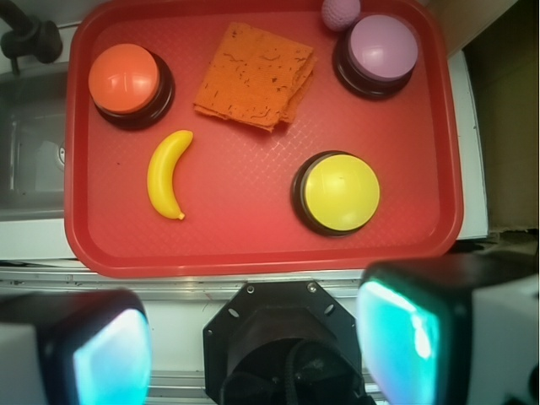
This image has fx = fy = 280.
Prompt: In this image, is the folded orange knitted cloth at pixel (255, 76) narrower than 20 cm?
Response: yes

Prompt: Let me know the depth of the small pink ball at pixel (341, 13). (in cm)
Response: I'd say 26.7 cm.

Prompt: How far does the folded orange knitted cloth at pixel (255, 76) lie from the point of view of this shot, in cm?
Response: Approximately 27.2 cm.

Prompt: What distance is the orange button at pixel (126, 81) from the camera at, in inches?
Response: Depth: 10.4 in.

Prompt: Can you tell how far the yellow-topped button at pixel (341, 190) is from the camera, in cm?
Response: The depth is 25.9 cm.

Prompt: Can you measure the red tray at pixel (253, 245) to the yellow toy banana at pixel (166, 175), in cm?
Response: I'd say 11.1 cm.

